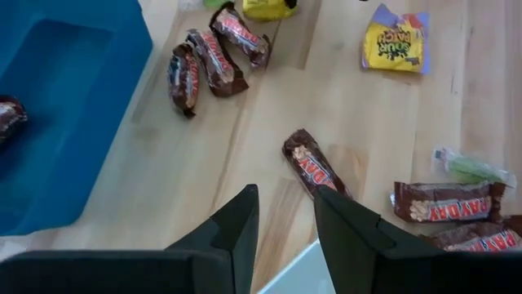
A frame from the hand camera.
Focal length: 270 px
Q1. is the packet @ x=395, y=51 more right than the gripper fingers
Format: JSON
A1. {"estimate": true}

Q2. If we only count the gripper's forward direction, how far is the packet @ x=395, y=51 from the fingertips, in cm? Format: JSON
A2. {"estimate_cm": 21.5}

